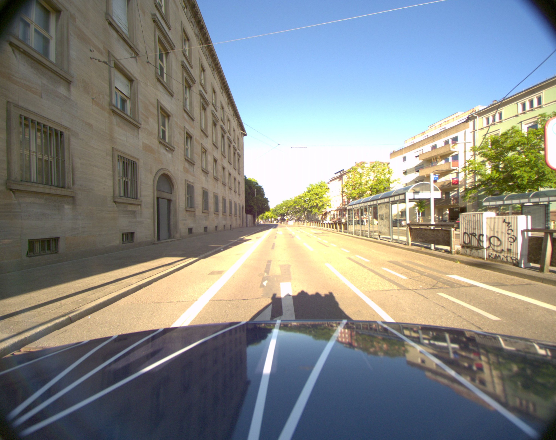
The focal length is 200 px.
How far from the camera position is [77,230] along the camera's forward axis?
718 cm

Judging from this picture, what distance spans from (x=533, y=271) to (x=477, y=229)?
1515mm

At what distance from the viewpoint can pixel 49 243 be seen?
252 inches

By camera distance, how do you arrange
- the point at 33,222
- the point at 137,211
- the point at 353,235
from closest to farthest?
the point at 33,222, the point at 137,211, the point at 353,235

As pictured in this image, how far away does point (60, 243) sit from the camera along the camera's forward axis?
6620 millimetres

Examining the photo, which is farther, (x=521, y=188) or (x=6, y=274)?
(x=521, y=188)

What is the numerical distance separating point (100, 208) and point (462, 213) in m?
48.4

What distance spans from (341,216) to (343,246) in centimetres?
4997

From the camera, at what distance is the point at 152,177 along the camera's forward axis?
1145cm

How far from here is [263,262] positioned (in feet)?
26.1

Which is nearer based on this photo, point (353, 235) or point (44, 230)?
point (44, 230)

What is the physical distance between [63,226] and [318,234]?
1760 cm

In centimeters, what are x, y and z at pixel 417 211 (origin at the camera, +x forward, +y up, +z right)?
(3737, 205, 2658)

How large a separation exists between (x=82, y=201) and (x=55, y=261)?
2.27m

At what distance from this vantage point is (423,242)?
27.3 ft

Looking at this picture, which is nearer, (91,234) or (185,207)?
(91,234)

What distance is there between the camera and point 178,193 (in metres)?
14.3

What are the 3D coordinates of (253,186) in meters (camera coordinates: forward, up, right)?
(55.28, 10.04, -7.30)

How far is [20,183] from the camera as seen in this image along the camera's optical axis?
19.2ft

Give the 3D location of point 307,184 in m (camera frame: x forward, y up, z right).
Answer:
(67.56, 13.19, 9.76)

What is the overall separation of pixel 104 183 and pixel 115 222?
5.76 ft

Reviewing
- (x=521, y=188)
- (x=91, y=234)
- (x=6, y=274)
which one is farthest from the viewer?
(x=521, y=188)

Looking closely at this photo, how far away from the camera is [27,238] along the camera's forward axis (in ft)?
18.9
